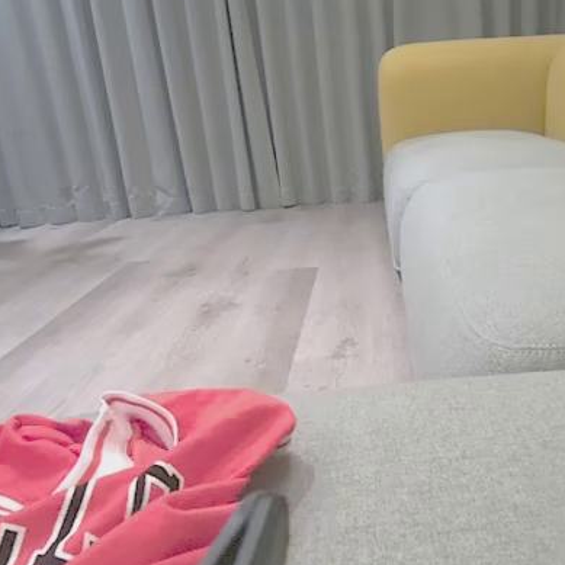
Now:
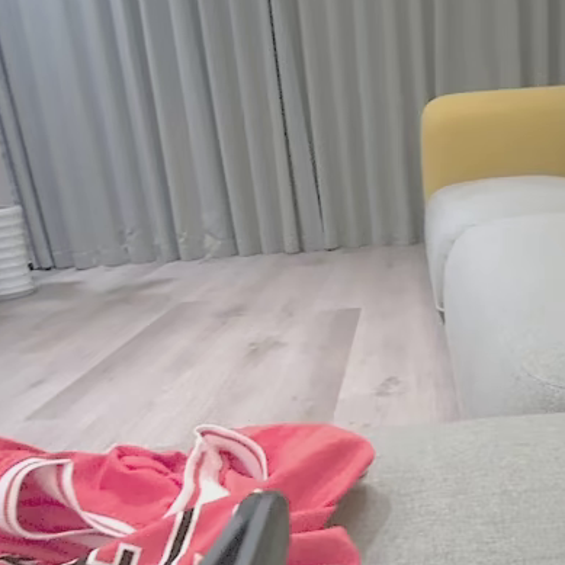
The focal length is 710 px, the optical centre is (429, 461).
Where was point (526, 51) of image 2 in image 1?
[487, 0]
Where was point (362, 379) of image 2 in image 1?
[318, 341]
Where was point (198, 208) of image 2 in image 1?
[148, 163]
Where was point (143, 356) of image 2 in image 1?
[90, 318]
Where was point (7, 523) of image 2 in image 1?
out of view
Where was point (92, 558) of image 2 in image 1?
out of view
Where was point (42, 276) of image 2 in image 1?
out of view
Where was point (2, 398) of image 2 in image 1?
out of view
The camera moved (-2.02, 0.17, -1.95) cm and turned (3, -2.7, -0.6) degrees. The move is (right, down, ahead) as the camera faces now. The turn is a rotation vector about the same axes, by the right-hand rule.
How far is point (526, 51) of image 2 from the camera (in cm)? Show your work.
In image 1: (487, 0)
Lens distortion: too large to triangulate
Estimated depth ≈ 336.9 cm
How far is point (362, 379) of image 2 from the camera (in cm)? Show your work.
In image 1: (318, 341)
Lens distortion: small
Without the rotation = (318, 341) rotated by (-3, 2.7, 0.6) degrees = (354, 379)
Shift in x = 354 - 362 = -8 px, too small to triangulate
Estimated depth ≈ 174.8 cm
